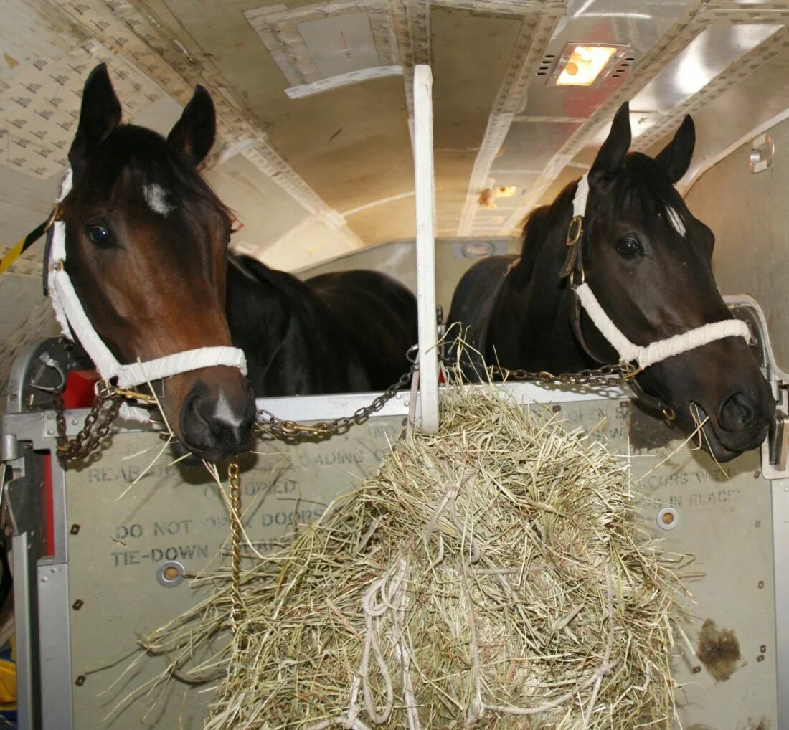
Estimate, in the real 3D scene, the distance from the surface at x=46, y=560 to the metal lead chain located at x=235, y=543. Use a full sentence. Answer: A string stretched from the surface at x=46, y=560 to the metal lead chain located at x=235, y=543 would measure 1.1 feet.
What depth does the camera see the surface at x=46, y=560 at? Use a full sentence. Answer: The camera is separated from the surface at x=46, y=560 by 4.9 feet.
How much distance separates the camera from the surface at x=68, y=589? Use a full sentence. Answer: The depth of the surface at x=68, y=589 is 4.9 feet.
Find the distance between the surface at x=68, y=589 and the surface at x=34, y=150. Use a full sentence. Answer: The actual distance between the surface at x=68, y=589 and the surface at x=34, y=150 is close to 2.9 feet.
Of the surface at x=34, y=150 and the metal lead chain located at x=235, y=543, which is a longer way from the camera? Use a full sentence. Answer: Looking at the surface at x=34, y=150 and the metal lead chain located at x=235, y=543, the one further back is the surface at x=34, y=150.
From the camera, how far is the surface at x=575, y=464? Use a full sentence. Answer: As far as I can tell, the surface at x=575, y=464 is 4.3 feet from the camera.
